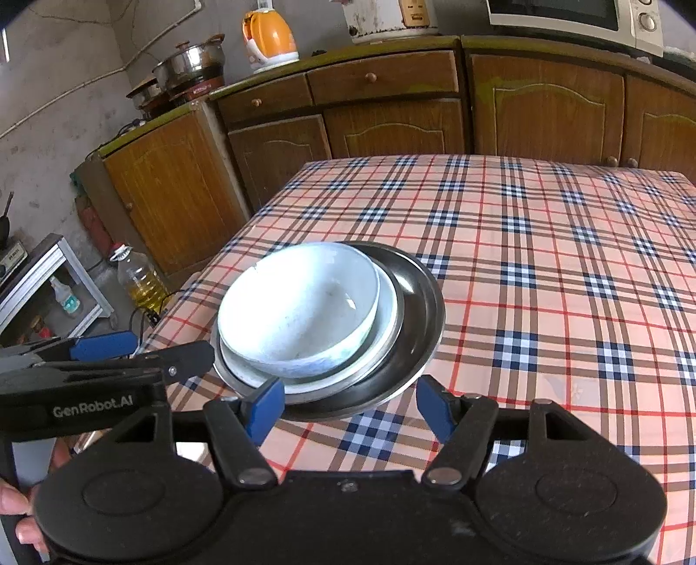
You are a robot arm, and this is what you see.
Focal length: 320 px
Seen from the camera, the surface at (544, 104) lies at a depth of 50.8 cm.
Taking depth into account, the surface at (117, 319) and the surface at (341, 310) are 135.6 cm apart.
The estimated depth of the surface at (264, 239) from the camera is 45.8 cm.
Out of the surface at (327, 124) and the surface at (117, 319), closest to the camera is the surface at (327, 124).
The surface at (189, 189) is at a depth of 97.6 cm.
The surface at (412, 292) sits 29.9 cm from the camera.
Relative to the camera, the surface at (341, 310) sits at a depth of 28.2 cm.
